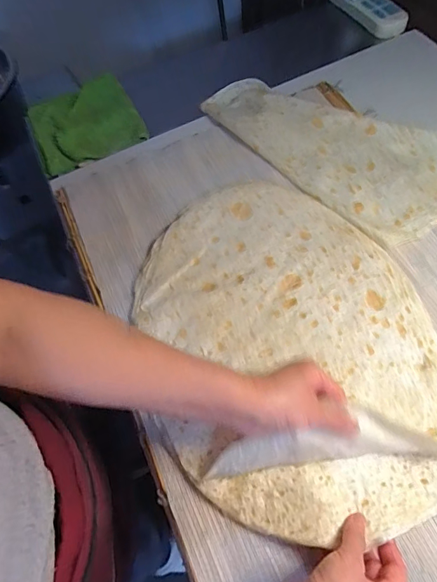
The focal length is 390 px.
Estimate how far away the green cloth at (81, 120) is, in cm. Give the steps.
Edges: (37, 146), (134, 105)
Actual size ≈ 20.1 cm
Apparent size = √((134 − 37)² + (146 − 105)²) = 105 px
Distance = focal length × actual size ÷ apparent size = 390 × 20.1 ÷ 105 = 74.7 cm
